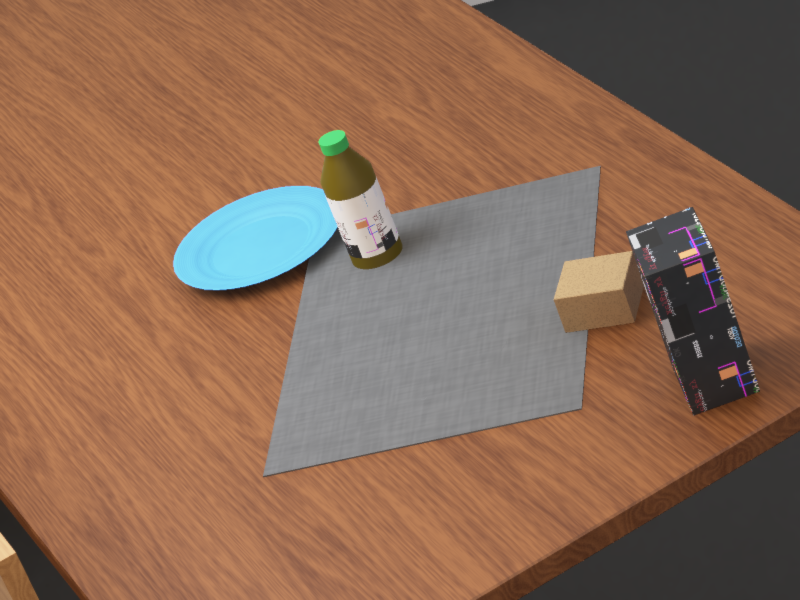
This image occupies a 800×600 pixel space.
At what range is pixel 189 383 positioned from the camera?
336.7 centimetres

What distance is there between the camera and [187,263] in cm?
355.2

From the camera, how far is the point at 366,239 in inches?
134.50

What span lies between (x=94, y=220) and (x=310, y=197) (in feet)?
0.996

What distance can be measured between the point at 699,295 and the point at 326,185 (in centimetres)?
57.9

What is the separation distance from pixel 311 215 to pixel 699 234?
709 mm

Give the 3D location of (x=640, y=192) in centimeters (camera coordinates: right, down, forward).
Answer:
(25.7, -11.5, 339.0)

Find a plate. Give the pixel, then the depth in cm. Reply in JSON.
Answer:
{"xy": [255, 238], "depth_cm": 356.7}

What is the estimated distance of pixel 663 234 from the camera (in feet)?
9.790

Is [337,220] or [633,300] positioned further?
[337,220]

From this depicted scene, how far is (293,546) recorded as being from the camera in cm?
305.6

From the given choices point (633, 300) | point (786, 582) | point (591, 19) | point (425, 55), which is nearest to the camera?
point (633, 300)

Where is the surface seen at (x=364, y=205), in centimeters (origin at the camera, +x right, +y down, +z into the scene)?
(-3.8, -10.1, 339.6)

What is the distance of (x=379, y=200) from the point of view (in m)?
3.409

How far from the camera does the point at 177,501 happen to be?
3.187 meters

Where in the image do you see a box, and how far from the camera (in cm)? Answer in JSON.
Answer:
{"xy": [599, 292], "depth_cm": 316.9}

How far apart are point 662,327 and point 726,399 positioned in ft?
0.330

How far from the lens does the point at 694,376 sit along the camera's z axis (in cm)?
299.7
